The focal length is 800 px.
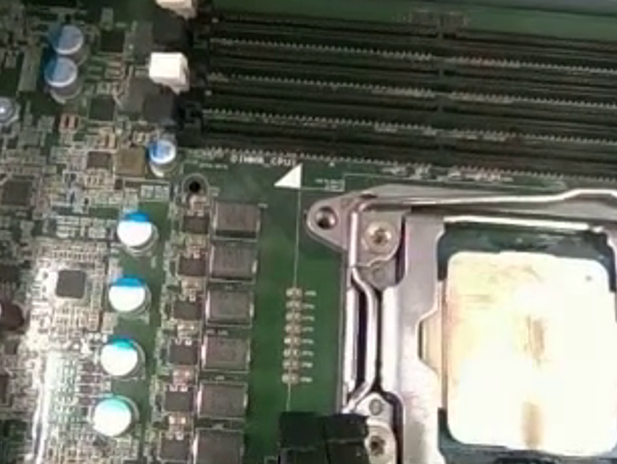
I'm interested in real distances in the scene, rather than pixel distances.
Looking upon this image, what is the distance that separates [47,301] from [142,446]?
3.9 cm

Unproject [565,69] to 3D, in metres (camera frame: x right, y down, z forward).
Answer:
(0.067, -0.043, 0.209)

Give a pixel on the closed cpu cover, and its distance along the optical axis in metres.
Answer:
(537, 345), 0.186 metres

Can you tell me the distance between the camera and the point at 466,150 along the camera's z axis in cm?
20.1

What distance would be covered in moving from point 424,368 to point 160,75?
0.292 ft

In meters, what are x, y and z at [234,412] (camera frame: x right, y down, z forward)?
(-0.016, 0.039, 0.181)

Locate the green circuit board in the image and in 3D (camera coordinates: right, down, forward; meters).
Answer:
(35, 257), at (-0.064, 0.006, 0.187)

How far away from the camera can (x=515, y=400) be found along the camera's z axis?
0.184 meters

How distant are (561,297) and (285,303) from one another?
0.064 meters

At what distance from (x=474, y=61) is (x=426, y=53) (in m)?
0.013

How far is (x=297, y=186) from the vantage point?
0.197 meters

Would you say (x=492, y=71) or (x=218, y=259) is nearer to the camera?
(x=218, y=259)

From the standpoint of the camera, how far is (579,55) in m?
0.210

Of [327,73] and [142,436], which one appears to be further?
[327,73]

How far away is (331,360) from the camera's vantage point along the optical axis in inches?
7.44

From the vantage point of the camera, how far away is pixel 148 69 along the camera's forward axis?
0.655 ft

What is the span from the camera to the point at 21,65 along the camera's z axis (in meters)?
0.197

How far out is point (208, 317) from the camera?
0.182m
